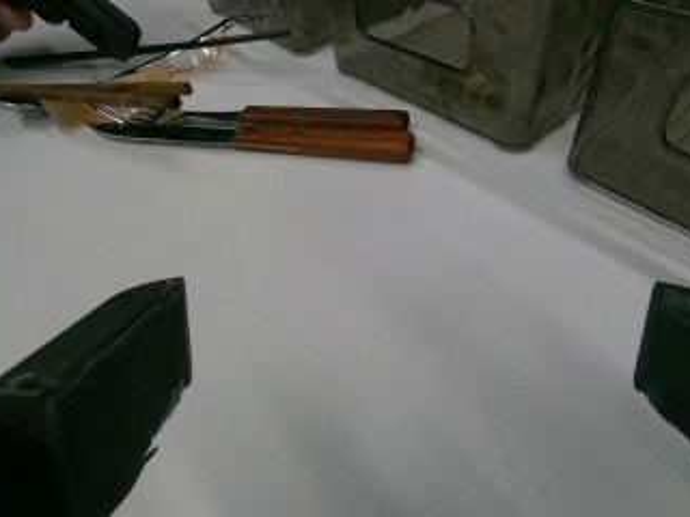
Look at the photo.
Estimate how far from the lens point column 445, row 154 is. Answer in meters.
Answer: 0.236 m.
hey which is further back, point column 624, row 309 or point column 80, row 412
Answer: Point column 624, row 309.
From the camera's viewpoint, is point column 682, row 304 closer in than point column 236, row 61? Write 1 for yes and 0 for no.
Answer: 1
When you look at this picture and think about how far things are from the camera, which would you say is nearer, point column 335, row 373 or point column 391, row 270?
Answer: Point column 335, row 373.
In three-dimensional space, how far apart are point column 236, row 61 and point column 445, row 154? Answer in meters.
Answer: 0.188 m.
